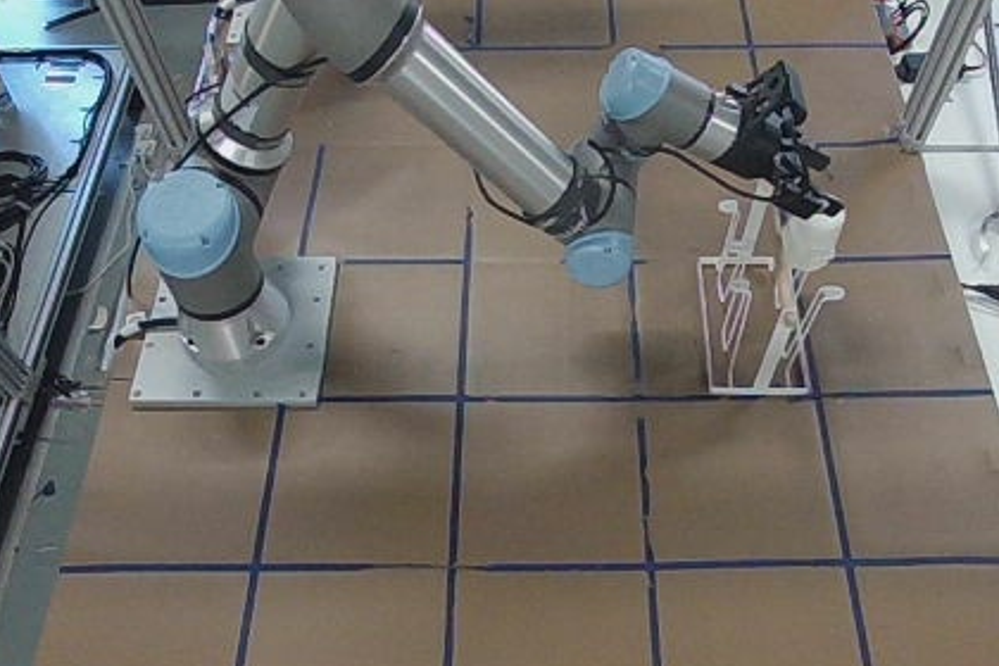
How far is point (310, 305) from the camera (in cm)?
124.5
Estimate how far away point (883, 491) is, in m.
1.108
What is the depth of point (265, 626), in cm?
102.8
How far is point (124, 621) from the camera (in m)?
1.029
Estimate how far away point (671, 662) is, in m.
1.003
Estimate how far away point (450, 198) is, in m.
1.362
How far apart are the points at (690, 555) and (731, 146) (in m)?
0.481
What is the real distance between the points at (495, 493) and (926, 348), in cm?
62.9
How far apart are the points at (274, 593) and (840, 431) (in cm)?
74.4
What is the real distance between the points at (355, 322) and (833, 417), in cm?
67.0
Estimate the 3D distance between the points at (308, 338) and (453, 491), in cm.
31.3
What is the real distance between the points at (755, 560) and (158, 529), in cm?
73.5
